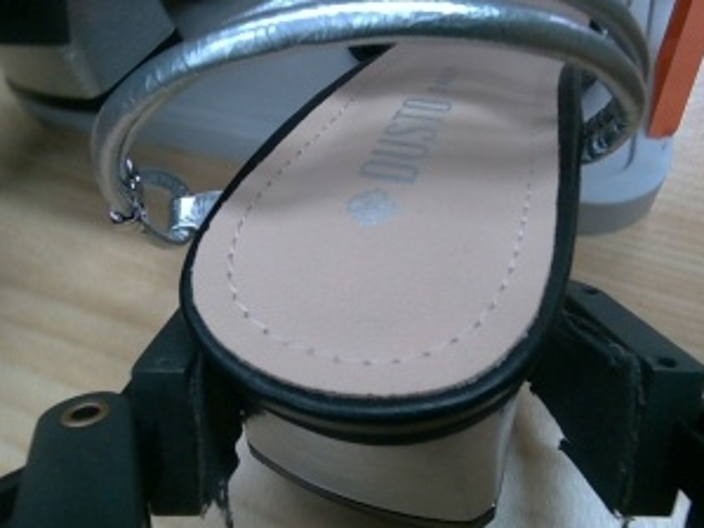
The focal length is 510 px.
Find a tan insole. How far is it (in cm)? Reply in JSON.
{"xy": [370, 265], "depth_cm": 7.0}
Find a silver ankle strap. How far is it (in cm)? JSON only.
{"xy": [283, 24], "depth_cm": 6.2}
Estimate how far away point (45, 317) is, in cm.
14.5
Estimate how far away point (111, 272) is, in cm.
15.2
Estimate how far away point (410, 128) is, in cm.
8.7
